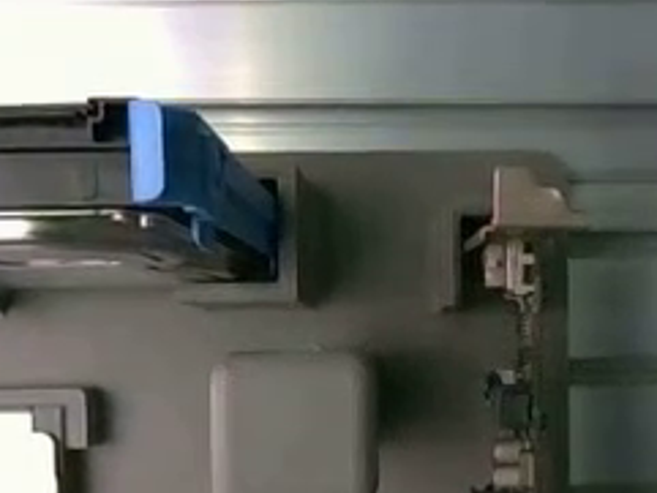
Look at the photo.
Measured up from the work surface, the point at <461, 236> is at 4 cm.
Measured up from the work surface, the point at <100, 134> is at 15 cm.
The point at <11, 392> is 2 cm above the work surface.
